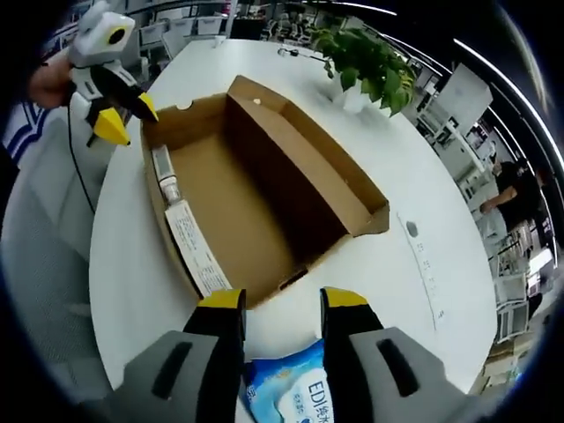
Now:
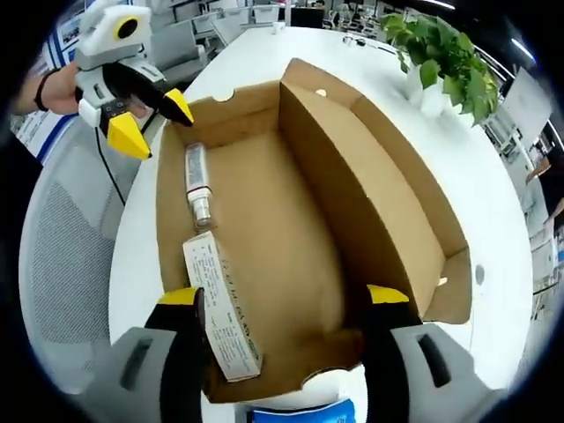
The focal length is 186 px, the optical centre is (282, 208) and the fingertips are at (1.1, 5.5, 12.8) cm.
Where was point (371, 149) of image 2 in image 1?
[298, 141]
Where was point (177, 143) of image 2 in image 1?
[145, 142]
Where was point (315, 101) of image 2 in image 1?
[253, 108]
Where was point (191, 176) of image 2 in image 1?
[160, 168]
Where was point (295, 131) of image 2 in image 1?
[240, 131]
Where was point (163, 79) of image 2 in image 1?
[135, 84]
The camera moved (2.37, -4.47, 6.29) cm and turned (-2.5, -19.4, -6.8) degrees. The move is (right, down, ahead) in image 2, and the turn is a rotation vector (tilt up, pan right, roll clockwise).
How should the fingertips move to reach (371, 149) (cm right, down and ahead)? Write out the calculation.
Same point in image 1: (298, 141)
Lens distortion: too large to triangulate
Depth ≈ 20.0 cm
Right of the camera ≈ 10.7 cm
Down from the camera ≈ -7.1 cm
From the fingertips = (right, down, depth) − fingertips = (10.7, -7.1, 20.0) − (1.1, 5.5, 12.8) = (9.6, -12.6, 7.2) cm
Would the fingertips close on that exact spot? no
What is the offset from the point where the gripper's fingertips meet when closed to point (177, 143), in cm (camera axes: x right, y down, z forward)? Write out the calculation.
Same point in image 1: (145, 142)
Lens distortion: too large to triangulate
Depth ≈ 20.0 cm
Right of the camera ≈ -13.4 cm
Down from the camera ≈ -8.3 cm
From the fingertips = (right, down, depth) − fingertips = (-13.4, -8.3, 20.0) − (1.1, 5.5, 12.8) = (-14.5, -13.8, 7.2) cm
Would the fingertips close on that exact spot? no
